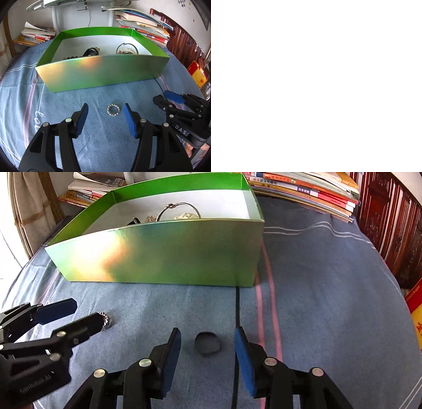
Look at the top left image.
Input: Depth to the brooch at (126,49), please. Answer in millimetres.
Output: about 195 millimetres
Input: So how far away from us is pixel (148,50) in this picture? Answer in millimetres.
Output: about 215 millimetres
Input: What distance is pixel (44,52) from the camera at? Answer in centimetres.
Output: about 11.6 centimetres
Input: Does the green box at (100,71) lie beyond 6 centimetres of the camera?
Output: yes
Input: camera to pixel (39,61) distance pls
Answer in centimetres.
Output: about 9.8 centimetres
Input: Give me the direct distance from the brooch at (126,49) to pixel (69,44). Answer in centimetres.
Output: about 20.1 centimetres
